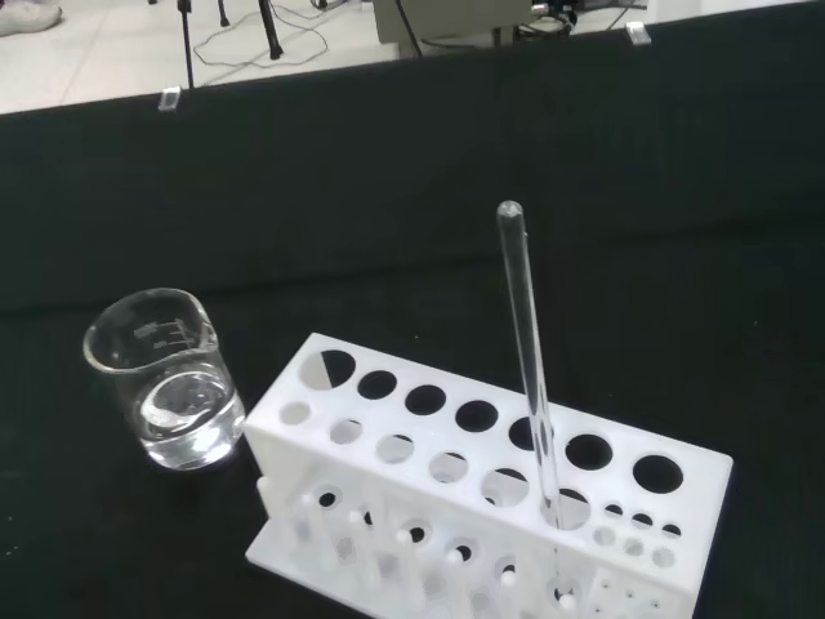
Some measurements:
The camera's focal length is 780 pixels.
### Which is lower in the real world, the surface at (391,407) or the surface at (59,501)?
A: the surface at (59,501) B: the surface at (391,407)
A

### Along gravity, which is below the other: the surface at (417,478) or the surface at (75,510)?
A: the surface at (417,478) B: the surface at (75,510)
B

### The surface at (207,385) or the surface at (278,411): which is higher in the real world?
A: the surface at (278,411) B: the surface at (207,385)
A

